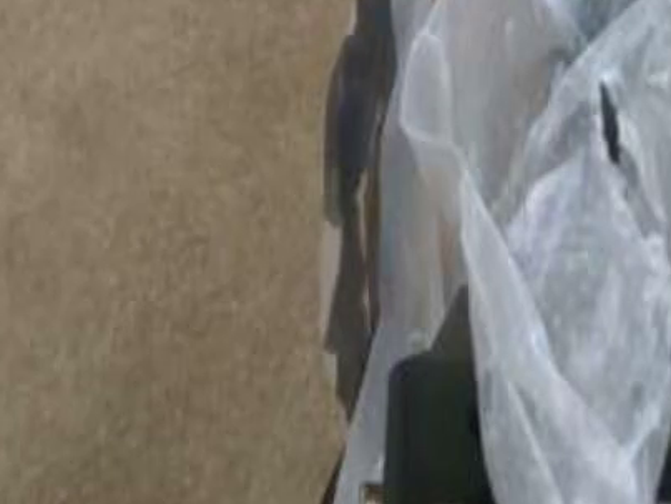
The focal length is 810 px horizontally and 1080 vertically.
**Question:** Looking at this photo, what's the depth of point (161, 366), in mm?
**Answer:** 418 millimetres.

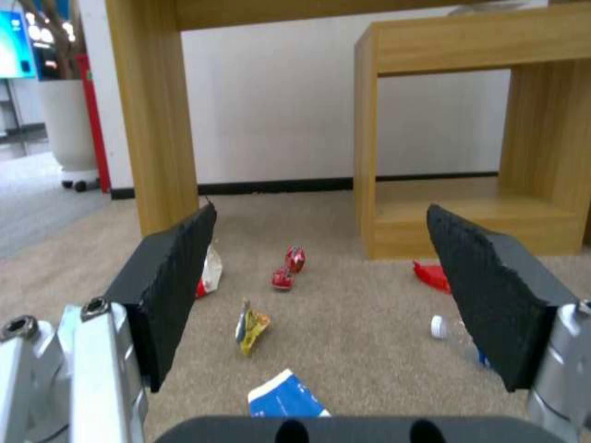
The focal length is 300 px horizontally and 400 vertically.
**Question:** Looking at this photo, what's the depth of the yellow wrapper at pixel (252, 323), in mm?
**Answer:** 593 millimetres.

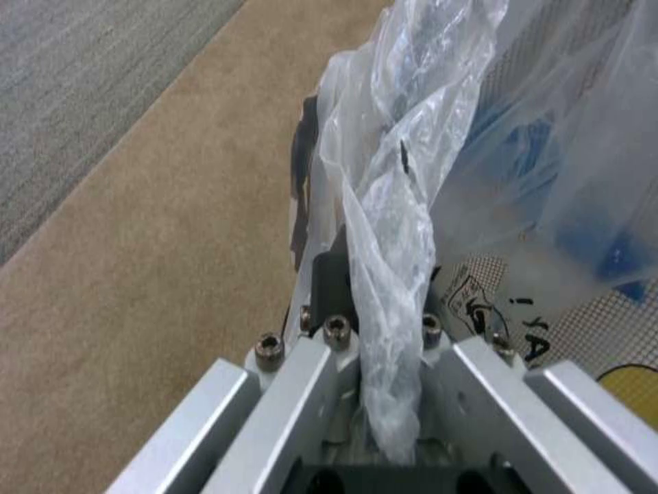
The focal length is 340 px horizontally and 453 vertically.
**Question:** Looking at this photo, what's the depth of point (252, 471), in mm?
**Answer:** 60 millimetres.

